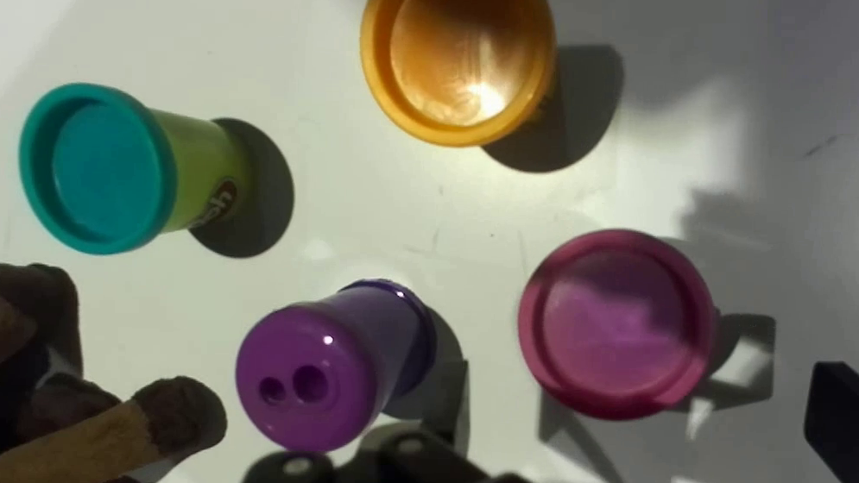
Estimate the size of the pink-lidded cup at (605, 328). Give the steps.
Physical span ≈ 5.1 cm
Edges: (524, 358), (709, 292)
Span in the image = √((709 − 524)² + (358 − 292)²) = 196 px
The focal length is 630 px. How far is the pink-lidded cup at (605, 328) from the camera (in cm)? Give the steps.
Depth = focal length × physical span ÷ span in the image = 630 × 5.1 ÷ 196 = 16.4 cm
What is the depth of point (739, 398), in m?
0.214
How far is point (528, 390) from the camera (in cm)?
23.0
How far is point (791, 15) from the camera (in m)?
0.190
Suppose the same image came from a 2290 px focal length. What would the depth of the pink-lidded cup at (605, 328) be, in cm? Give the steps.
Depth = focal length × physical span ÷ span in the image = 2290 × 5.1 ÷ 196 = 59.6 cm
